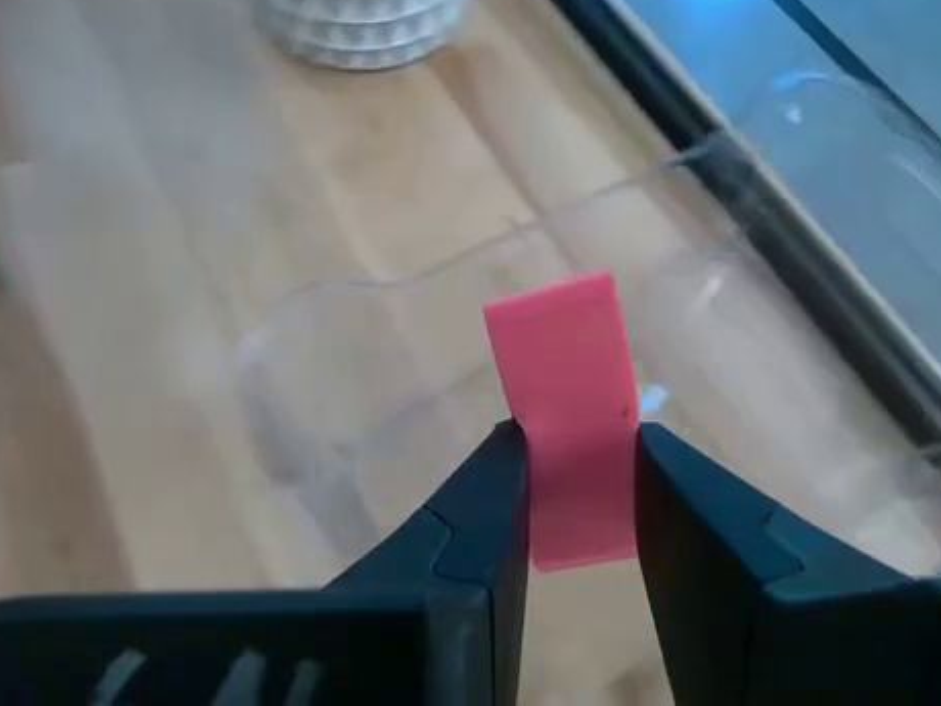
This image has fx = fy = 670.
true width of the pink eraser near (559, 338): 1.7 cm
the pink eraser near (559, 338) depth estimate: 9.8 cm
